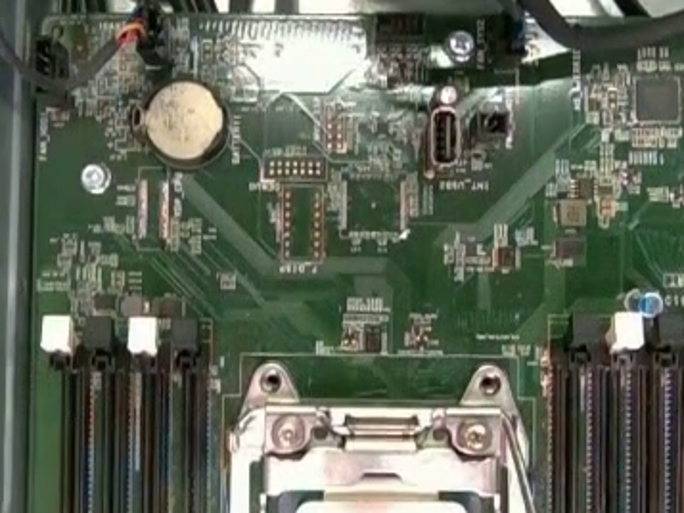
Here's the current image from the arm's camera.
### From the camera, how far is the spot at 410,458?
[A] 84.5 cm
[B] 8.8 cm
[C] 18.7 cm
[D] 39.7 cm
[C]

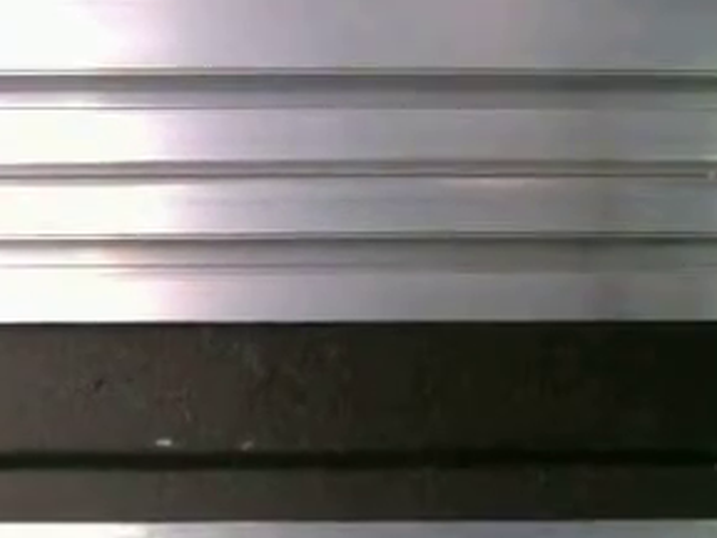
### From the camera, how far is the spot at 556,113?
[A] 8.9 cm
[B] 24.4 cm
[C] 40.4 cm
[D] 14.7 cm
[B]

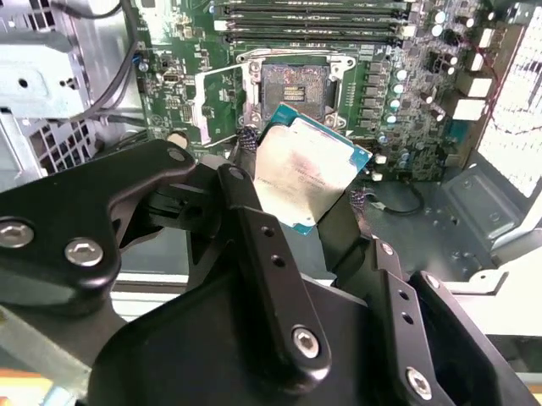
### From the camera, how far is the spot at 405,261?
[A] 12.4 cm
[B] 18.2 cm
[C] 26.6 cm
[C]

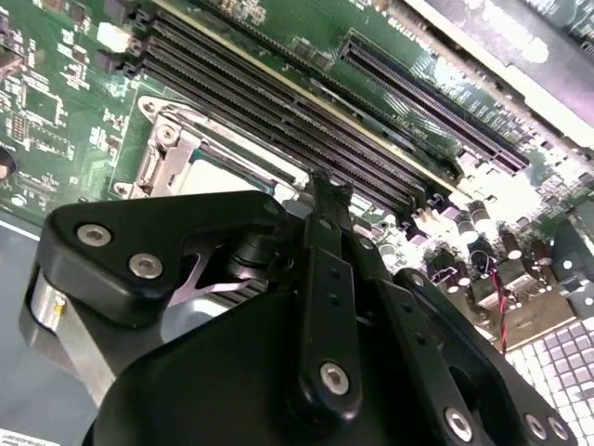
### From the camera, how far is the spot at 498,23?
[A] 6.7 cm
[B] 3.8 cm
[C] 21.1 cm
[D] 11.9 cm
[A]

